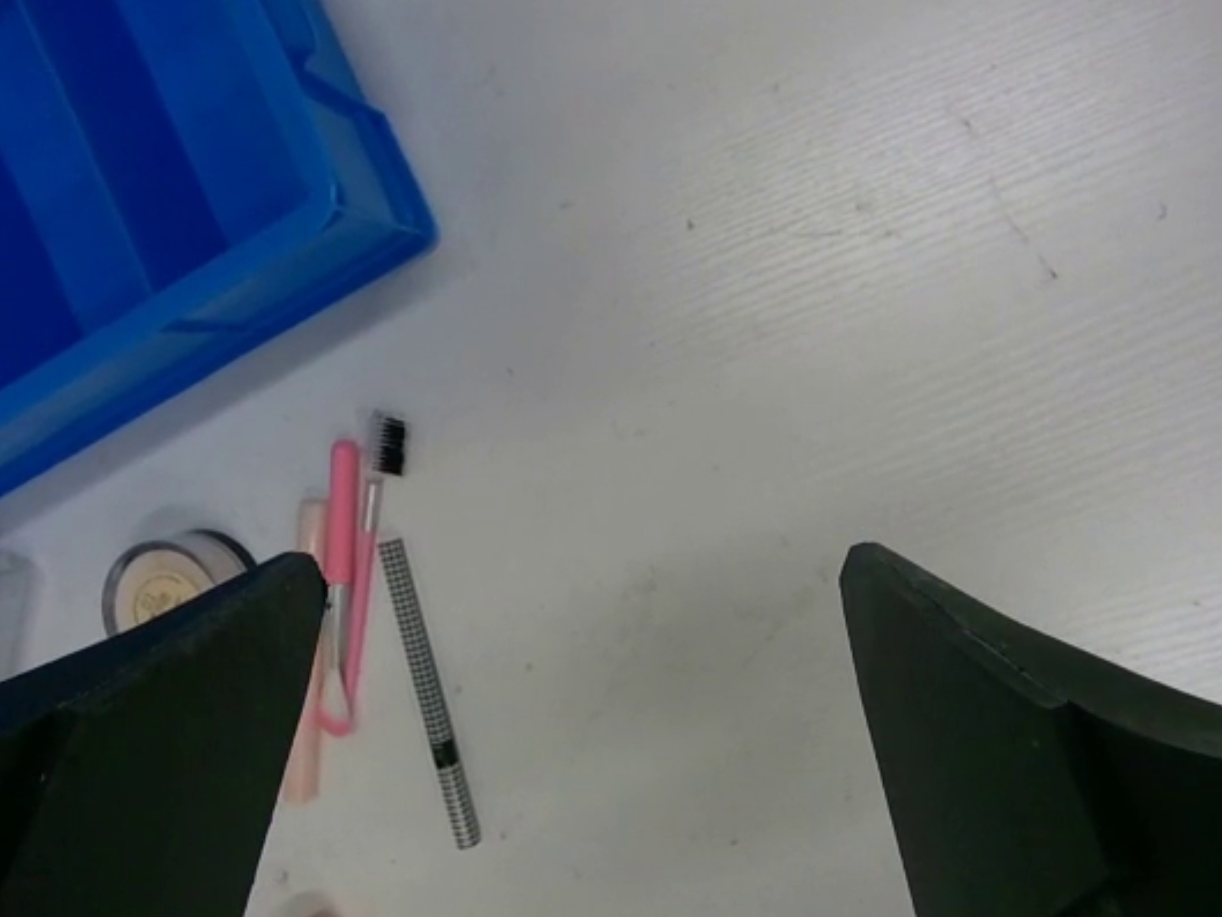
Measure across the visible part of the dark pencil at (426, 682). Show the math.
Actual span ≈ 12.9 cm
Edge pixels: (389, 542), (470, 845)
Apparent span = √((470 - 389)² + (845 - 542)²) = 314 px
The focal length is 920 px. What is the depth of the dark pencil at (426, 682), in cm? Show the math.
Depth = focal length · actual span / apparent span = 920 · 12.9 / 314 = 37.8 cm
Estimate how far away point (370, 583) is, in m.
0.373
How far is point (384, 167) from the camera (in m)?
0.332
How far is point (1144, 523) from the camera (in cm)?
30.2
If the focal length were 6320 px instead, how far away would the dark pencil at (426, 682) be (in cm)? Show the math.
Depth = focal length · actual span / apparent span = 6320 · 12.9 / 314 = 259.6 cm
